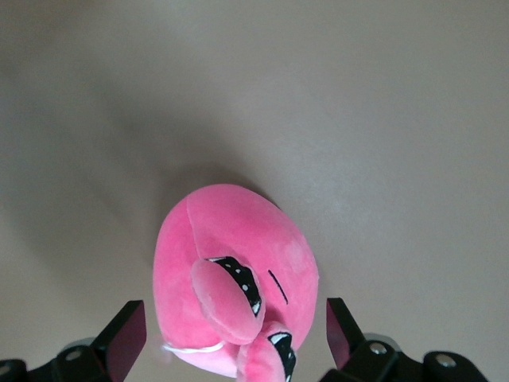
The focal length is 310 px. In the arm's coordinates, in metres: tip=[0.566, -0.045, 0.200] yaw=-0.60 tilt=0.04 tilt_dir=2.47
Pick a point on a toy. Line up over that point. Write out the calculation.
Toy: at (235, 272)
Where the gripper would land: (242, 272)
Gap right in the image ≈ -0.005 m
Gap up in the image ≈ 0.000 m
Image right, in the arm's axes = (cos(yaw), sin(yaw)) = (cos(-0.60), sin(-0.60)) = (0.825, -0.565)
Image up, in the arm's axes = (-sin(yaw), cos(yaw)) = (0.565, 0.825)
Move = gap right × image right + gap up × image up = -0.005 × (0.825, -0.565) + 0.000 × (0.565, 0.825) = (-0.004, 0.003) m
Target = tip + move = (0.566, -0.045) + (-0.004, 0.003) = (0.562, -0.042) m
Length of the move = √((-0.004)² + 0.003²) = 0.005 m
Lined up to begin with (within 0.02 m)? 0.005 < 0.02, so yes
